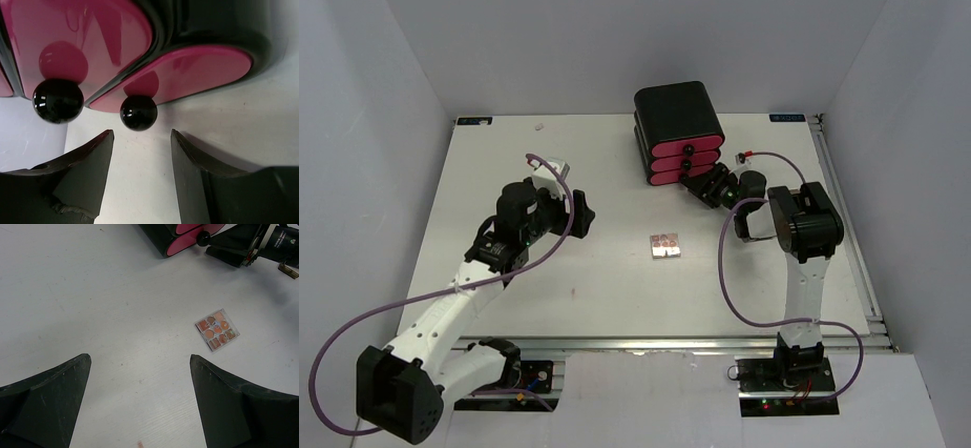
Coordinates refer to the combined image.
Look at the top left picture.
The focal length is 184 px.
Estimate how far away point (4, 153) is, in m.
0.691
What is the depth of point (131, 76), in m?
0.104
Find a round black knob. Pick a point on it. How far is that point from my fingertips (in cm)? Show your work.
Where the fingertips would meet: at (141, 135), depth ≈ 14.9 cm
Round black knob: at (138, 112), depth ≈ 13.8 cm
Ahead = object depth − fingertip depth = 13.8 − 14.9 = -1.1 cm
Right of the fingertips ≈ -0.2 cm
Down from the fingertips ≈ -1.8 cm
Straight-line distance = √(ahead² + right² + down²) = √((-1.1)² + (-0.2)² + (-1.8)²) = 2.1 cm
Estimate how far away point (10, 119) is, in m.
0.693
